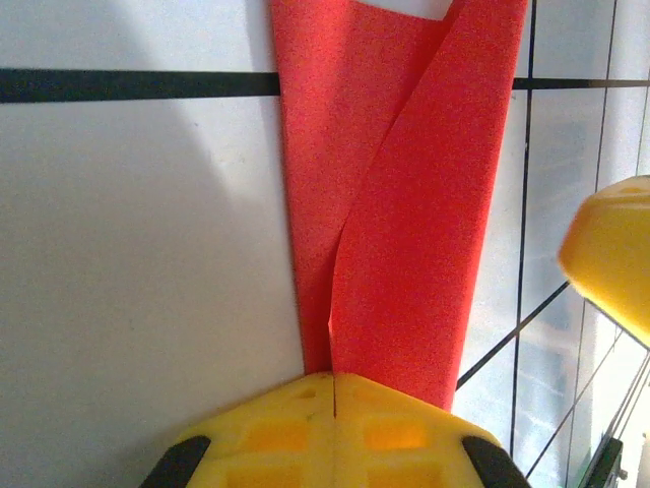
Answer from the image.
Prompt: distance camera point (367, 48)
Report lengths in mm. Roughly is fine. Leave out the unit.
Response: 84

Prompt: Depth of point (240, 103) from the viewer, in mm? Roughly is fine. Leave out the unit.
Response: 69

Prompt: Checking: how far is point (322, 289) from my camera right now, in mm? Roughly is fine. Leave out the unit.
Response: 87

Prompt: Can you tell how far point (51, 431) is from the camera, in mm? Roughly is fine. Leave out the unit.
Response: 57

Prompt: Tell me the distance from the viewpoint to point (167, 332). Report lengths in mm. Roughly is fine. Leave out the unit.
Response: 67

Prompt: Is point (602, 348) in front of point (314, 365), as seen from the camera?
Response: no

